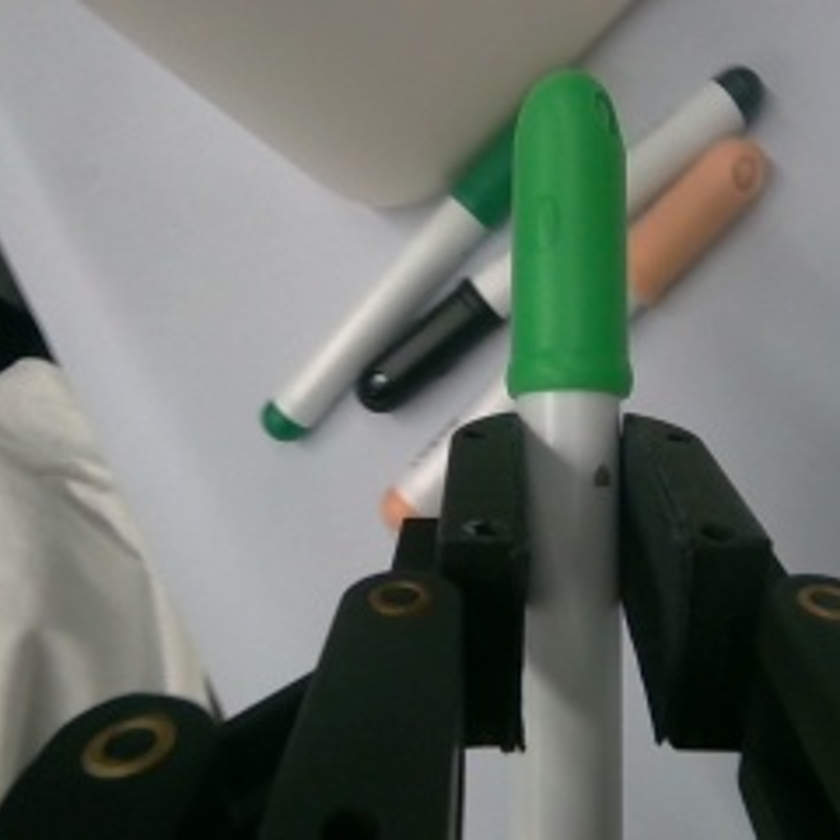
A grasp on the green cap located at (565,246) requires a jaw opening of about 0.6 inches.
